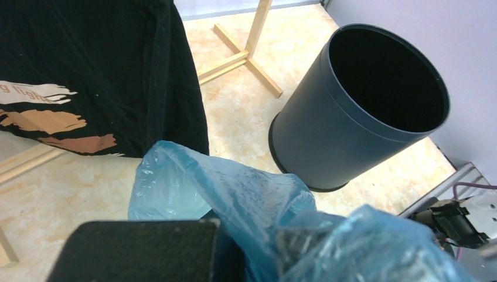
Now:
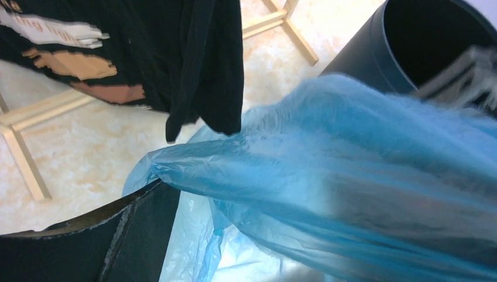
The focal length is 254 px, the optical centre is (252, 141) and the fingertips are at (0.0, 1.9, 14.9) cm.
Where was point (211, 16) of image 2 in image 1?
[166, 74]
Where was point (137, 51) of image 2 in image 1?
[105, 104]
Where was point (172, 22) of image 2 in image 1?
[134, 78]
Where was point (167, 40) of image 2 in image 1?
[132, 93]
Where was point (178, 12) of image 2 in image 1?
[138, 70]
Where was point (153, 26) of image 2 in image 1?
[117, 82]
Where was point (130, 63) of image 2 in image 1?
[99, 114]
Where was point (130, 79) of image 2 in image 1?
[100, 128]
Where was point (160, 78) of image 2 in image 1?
[129, 126]
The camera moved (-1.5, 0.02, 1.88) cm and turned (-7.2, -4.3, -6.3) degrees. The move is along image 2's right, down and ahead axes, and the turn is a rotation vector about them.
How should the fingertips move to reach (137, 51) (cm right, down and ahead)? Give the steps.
In image 1: (105, 104)
Lens distortion: small
Without the rotation = (105, 104) rotated by (7.2, 4.3, 6.3) degrees = (132, 58)
Shift in y = 58 - 51 = 7 px, too small to triangulate
Depth by eye ≈ 26.5 cm
Right of the camera = (x - centre x) × depth / focal length = (137 - 252) × 26.5 / 254 = -12.0 cm
Down from the camera = (y - centre y) × depth / focal length = (51 - 141) × 26.5 / 254 = -9.4 cm
From the fingertips = (right, down, depth) - fingertips = (-12.0, -9.4, 26.5) - (0.0, 1.9, 14.9) = (-12.0, -11.3, 11.6) cm
Between the fingers? no
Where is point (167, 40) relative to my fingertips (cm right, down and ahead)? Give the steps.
In image 1: (132, 93)
Lens distortion: small
Without the rotation = (132, 93) rotated by (7.2, 4.3, 6.3) degrees = (159, 49)
Shift in y = 49 - 40 = 9 px, too small to triangulate
Depth by eye ≈ 21.5 cm
Right of the camera = (x - centre x) × depth / focal length = (167 - 252) × 21.5 / 254 = -7.2 cm
Down from the camera = (y - centre y) × depth / focal length = (40 - 141) × 21.5 / 254 = -8.5 cm
From the fingertips = (right, down, depth) - fingertips = (-7.2, -8.5, 21.5) - (0.0, 1.9, 14.9) = (-7.2, -10.4, 6.6) cm
Between the fingers? no
